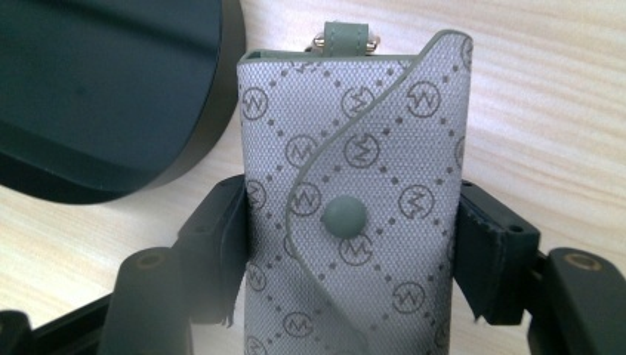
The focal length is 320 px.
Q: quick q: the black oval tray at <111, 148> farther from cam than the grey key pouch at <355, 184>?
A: yes
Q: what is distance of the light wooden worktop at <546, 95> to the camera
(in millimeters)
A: roughly 141 mm
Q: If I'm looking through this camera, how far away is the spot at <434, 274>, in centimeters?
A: roughly 7.9 cm
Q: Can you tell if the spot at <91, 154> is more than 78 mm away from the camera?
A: yes
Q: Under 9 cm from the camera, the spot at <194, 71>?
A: no
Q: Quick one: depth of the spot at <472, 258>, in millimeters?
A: roughly 77 mm
